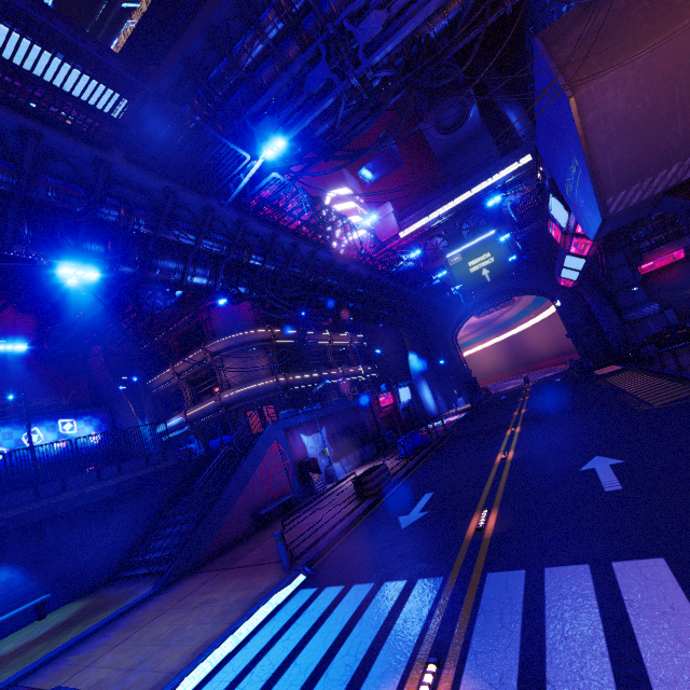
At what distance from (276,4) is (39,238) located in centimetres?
1136

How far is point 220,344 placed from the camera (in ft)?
97.0

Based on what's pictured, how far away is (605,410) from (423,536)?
1213cm

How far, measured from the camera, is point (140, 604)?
456 inches

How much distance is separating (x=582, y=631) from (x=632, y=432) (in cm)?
961

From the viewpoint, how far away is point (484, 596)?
601 centimetres

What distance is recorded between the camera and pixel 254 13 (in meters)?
12.3

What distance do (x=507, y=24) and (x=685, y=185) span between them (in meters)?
63.7

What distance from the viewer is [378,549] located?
960 centimetres

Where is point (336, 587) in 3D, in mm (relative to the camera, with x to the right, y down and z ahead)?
(-194, 5821, 8297)

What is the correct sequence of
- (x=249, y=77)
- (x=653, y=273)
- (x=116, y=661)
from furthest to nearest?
(x=653, y=273), (x=249, y=77), (x=116, y=661)

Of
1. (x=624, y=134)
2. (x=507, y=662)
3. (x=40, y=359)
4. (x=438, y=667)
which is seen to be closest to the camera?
(x=507, y=662)

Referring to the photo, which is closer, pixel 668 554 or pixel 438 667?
pixel 438 667

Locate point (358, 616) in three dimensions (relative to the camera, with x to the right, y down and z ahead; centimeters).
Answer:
(27, 533, 679)

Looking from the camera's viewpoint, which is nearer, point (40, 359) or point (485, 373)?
point (40, 359)

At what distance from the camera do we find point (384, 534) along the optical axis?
34.7ft

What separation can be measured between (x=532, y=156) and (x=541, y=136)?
104 ft

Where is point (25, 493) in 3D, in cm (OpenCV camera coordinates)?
(-1404, 651, 1516)

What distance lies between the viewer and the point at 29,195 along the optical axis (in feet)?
25.8

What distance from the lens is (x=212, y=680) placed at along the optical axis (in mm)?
6402

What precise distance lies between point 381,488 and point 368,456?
37.0ft

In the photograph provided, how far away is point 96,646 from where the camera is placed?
9.42m

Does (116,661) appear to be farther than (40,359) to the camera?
No
